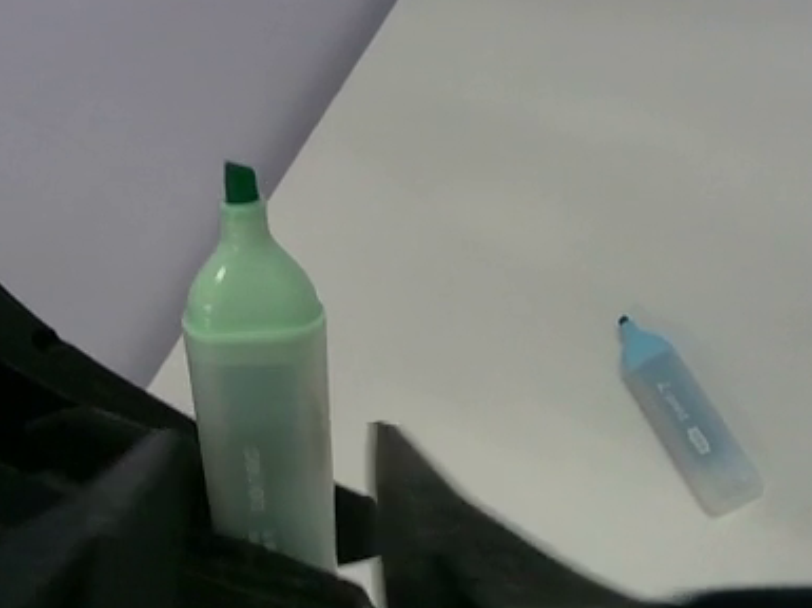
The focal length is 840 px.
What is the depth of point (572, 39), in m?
0.501
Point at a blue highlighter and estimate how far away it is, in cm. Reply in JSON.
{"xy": [688, 416], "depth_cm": 34.7}
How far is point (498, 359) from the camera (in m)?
0.435
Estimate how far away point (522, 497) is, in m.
0.393
